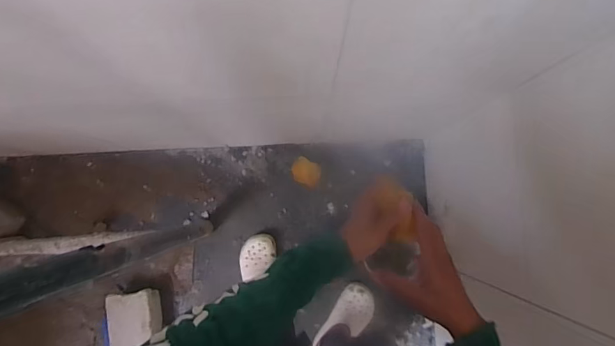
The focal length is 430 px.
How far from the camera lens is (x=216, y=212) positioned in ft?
4.686

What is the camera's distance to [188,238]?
1.130 meters

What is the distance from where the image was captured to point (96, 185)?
1.428m

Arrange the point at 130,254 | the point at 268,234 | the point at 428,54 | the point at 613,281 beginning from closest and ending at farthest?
the point at 613,281 < the point at 130,254 < the point at 428,54 < the point at 268,234

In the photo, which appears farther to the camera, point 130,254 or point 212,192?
point 212,192

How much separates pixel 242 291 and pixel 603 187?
0.512 meters

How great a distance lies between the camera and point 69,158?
56.56 inches

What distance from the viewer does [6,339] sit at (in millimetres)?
1455

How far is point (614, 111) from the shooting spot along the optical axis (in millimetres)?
576

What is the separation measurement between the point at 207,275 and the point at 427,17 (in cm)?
103.3

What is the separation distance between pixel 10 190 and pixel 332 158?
104.4 cm

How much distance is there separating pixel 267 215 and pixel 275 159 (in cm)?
18.6

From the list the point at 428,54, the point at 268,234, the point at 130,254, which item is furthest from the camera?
the point at 268,234

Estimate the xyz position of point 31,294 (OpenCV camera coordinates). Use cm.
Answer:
(-31.5, 13.9, 49.4)

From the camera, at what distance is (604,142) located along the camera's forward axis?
0.594m

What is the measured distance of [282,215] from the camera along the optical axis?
1428 millimetres

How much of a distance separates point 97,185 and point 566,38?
1357mm

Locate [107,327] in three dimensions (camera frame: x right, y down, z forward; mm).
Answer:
(-611, 471, 1318)

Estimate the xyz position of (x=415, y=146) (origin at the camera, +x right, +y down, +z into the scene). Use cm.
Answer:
(34.7, -8.6, 138.4)

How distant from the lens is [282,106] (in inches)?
44.22

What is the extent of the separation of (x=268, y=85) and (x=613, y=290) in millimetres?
810

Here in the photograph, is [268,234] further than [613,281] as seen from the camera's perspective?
Yes

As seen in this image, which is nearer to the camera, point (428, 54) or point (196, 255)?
point (428, 54)
